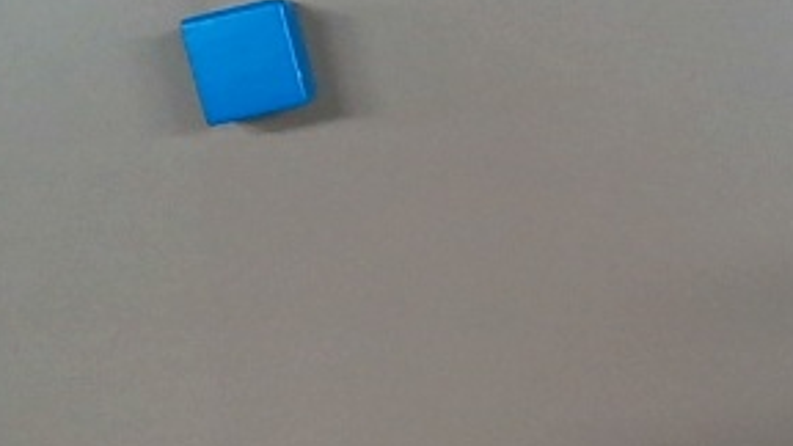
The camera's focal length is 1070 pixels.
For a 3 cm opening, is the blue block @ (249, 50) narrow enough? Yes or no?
No
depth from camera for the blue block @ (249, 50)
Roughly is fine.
49 cm
